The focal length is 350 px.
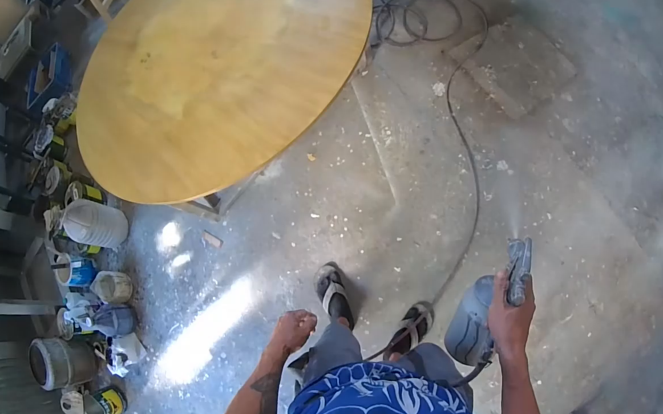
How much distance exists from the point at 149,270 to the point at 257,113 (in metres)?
1.04

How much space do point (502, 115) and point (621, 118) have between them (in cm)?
62.1

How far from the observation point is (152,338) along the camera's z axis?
140.7 cm

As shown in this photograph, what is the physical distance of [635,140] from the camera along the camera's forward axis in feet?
3.70

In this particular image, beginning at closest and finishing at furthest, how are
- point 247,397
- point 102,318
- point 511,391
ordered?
point 511,391 < point 247,397 < point 102,318

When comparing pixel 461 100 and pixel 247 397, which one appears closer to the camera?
pixel 247 397

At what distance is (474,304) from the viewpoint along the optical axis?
20.41 inches

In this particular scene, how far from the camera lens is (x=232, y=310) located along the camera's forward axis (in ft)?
4.53

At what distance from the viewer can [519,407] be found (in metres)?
0.35

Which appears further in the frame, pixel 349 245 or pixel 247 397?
pixel 349 245

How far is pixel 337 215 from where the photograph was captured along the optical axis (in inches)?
53.31

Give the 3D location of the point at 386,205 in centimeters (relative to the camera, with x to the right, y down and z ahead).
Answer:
(20.9, -0.5, 132.1)

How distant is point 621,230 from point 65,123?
9.955 ft

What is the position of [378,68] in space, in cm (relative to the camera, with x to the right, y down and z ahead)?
(19.5, -60.6, 144.2)

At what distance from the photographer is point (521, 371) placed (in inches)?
14.57

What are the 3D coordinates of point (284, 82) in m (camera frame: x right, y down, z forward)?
(-0.128, -0.324, 0.870)

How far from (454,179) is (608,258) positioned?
741 millimetres

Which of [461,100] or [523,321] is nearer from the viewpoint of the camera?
[523,321]

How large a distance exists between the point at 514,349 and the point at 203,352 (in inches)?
52.88

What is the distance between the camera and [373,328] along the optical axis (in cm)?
125.1

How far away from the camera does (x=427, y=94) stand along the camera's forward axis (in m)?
1.38

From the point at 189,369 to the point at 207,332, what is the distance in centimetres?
21.0

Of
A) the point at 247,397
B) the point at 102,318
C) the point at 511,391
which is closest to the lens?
the point at 511,391
